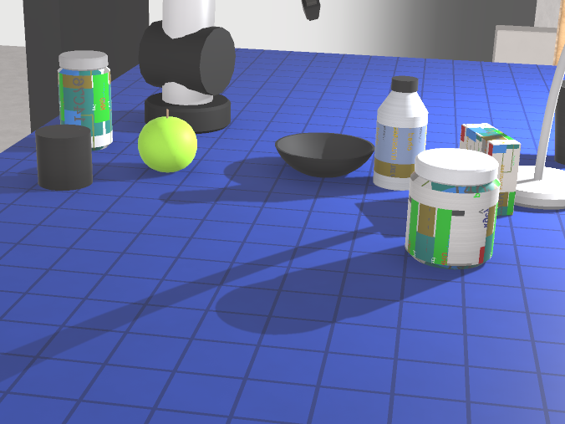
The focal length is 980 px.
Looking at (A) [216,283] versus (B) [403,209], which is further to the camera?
(B) [403,209]

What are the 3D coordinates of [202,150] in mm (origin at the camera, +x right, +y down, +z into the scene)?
(-102, -79, 1248)

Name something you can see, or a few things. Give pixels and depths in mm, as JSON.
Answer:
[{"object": "bottle", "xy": [399, 135], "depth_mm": 1093}, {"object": "bowl", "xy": [324, 150], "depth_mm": 1215}, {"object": "jar", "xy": [452, 208], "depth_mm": 873}, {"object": "cylinder", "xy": [63, 157], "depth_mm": 1068}]

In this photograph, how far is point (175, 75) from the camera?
4.288ft

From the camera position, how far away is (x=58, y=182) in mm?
1077

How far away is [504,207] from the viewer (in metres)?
1.04

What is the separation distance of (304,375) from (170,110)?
0.68 metres

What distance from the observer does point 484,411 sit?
0.66 metres

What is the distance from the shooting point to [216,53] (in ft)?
4.30

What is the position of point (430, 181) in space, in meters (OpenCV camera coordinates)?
(0.133, -0.027, 0.882)

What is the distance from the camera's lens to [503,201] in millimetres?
1036

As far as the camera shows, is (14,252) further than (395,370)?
Yes

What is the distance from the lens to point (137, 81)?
162.3cm

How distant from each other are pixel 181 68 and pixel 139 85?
31.4 centimetres

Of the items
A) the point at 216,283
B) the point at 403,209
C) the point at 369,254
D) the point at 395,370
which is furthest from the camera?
the point at 403,209

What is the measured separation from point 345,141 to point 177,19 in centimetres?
28.6

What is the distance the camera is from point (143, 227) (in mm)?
980

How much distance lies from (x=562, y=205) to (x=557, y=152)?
193 mm
